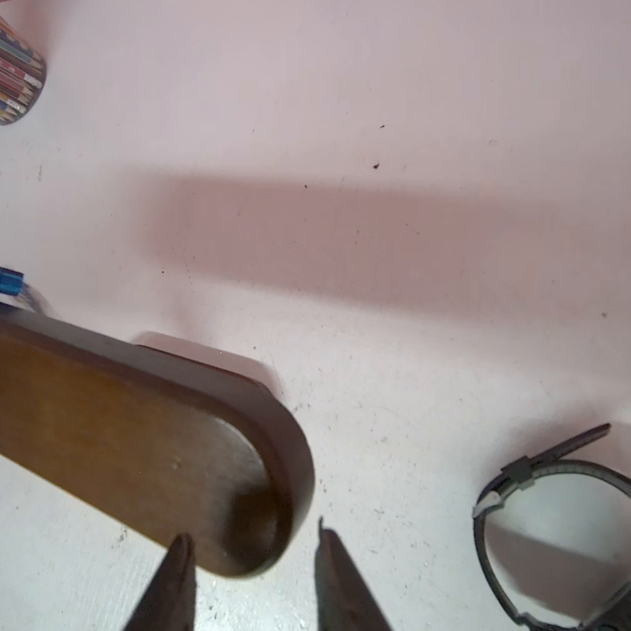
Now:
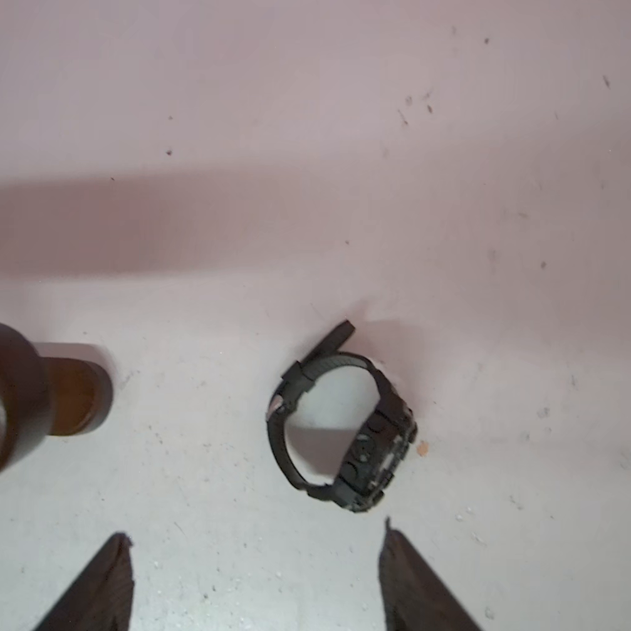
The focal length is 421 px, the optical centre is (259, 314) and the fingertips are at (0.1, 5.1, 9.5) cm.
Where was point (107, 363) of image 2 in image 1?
[275, 386]
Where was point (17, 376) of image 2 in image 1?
[291, 476]
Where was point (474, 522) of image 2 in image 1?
out of view
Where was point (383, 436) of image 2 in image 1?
out of view
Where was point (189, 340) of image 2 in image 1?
[373, 385]
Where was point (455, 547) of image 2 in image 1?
out of view
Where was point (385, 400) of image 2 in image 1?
out of view
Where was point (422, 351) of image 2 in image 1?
out of view
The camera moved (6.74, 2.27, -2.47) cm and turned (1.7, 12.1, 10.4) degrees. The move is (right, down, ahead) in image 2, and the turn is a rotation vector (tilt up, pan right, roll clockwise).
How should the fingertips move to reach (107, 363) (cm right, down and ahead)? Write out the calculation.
Same point in image 1: (275, 386)
Lens distortion: small
Without the rotation = (275, 386) rotated by (-1.7, -12.1, -10.4) degrees = (200, 404)
Parallax in x = 200 - 107 = 93 px
Pixels from centre = 200 - 259 = -59 px
Depth = (focal length * move right - pixels from centre * move ahead) / parallax = (421 * 6.74 - (-59) * (-2.47)) / 93 = (2837.54 - 145.73) / 93 = 2691.81 / 93 = 28.9 cm
Right of the camera: about -10.4 cm
Down from the camera: about 3.1 cm
Offset = (right, down, depth) - fingertips = (-10.4, 3.1, 28.9) - (0.1, 5.1, 9.5) = (-10.5, -2.0, 19.4) cm
Would the fingertips close on that exact spot? no
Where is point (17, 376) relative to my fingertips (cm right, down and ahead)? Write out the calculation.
Same point in image 1: (291, 476)
Lens distortion: small
Without the rotation = (291, 476) rotated by (-1.7, -12.1, -10.4) degrees = (232, 490)
Parallax in x = 232 - 17 = 215 px
Pixels from centre = 232 - 259 = -27 px
Depth = (focal length * move right - pixels from centre * move ahead) / parallax = (421 * 6.74 - (-27) * (-2.47)) / 215 = (2837.54 - 66.69) / 215 = 2770.85 / 215 = 12.9 cm
Right of the camera = (x - centre x) * depth / focal length = (17 - 259) * 12.9 / 421 = -7.4 cm
Down from the camera = (y - centre y) * depth / focal length = (376 - 314) * 12.9 / 421 = 1.9 cm
Offset = (right, down, depth) - fingertips = (-7.4, 1.9, 12.9) - (0.1, 5.1, 9.5) = (-7.5, -3.2, 3.4) cm
Would the fingertips close on that exact spot? no
